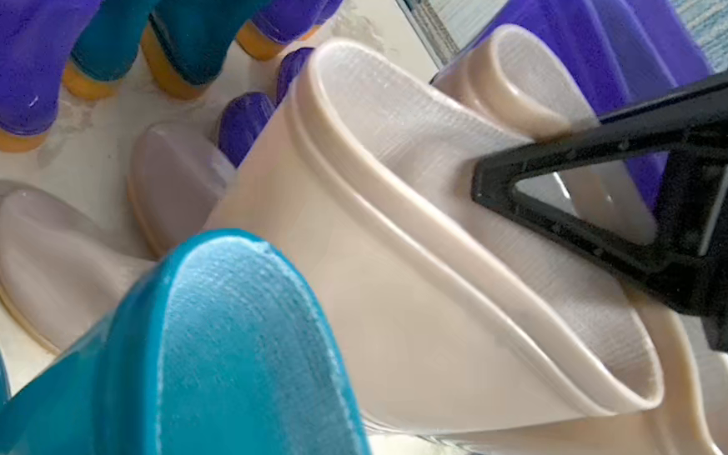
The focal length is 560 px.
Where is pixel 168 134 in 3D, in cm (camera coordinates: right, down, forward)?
(-16.2, -7.5, 45.5)

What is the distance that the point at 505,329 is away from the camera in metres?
0.200

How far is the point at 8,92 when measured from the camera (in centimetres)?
33.1

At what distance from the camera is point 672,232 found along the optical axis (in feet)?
0.744

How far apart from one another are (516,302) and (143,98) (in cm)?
38.8

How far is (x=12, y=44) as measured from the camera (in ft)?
0.999

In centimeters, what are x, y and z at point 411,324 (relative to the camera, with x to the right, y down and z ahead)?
(1.4, 3.2, 20.6)

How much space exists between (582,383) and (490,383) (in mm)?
26

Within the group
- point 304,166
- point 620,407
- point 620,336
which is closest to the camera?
point 304,166

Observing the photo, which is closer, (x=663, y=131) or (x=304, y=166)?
(x=304, y=166)

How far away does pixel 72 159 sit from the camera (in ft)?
1.330

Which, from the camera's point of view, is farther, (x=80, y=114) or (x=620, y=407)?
(x=80, y=114)

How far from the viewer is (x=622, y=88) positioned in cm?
32.5

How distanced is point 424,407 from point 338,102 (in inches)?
4.41

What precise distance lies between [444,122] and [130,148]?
30.7cm

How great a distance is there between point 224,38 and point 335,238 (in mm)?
334

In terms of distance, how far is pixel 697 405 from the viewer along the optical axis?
24.6 cm

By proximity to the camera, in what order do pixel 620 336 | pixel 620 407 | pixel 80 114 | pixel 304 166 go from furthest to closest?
pixel 80 114 > pixel 620 336 > pixel 620 407 > pixel 304 166

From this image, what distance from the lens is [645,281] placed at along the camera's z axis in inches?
9.20

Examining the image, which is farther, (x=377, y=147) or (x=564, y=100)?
(x=564, y=100)

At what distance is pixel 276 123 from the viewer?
19.7cm

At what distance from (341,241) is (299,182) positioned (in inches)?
0.89

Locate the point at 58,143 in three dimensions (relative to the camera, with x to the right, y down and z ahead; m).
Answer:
(-0.237, -0.066, 0.403)
